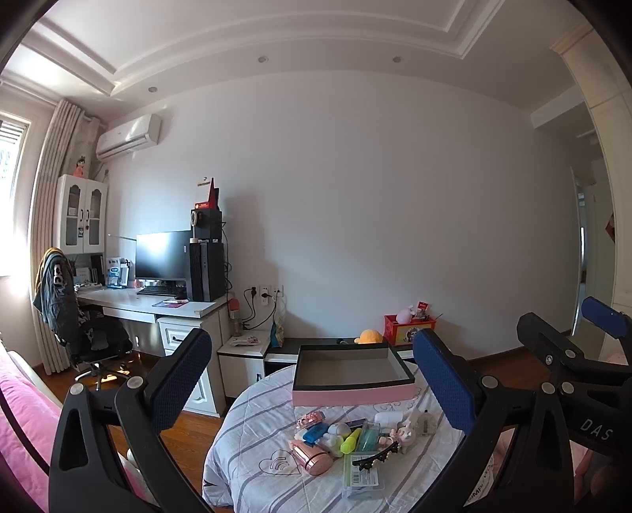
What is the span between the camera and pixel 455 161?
166.8cm

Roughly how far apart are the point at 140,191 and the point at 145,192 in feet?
0.236

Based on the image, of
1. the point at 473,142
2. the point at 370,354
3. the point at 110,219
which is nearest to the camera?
the point at 370,354

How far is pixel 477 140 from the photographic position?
1.647 metres

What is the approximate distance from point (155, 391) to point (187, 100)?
254.5 cm

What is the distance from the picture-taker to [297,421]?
0.423m

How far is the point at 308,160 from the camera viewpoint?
5.602ft

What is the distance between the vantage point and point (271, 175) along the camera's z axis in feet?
5.629

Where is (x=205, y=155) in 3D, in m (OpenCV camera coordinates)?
(-0.857, -0.855, 1.729)

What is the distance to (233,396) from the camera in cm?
137.6

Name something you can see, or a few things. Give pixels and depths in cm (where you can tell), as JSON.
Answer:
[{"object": "blue case", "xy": [315, 431], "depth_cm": 34.7}, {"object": "rose-gold cylinder", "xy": [312, 460], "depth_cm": 28.0}, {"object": "office chair", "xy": [79, 320]}, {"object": "striped cloth", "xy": [253, 426], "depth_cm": 39.3}, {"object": "clear box", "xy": [362, 480]}, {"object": "yellow highlighter", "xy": [350, 440], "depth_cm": 31.2}]

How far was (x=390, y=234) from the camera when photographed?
1.698 m

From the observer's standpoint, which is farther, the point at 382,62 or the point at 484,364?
the point at 484,364

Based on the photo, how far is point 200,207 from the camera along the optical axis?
57.36 inches

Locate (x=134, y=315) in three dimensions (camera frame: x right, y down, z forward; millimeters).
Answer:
(-1095, 344, 1192)

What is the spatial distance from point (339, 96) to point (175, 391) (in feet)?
7.089

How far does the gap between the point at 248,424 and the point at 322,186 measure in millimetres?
1584
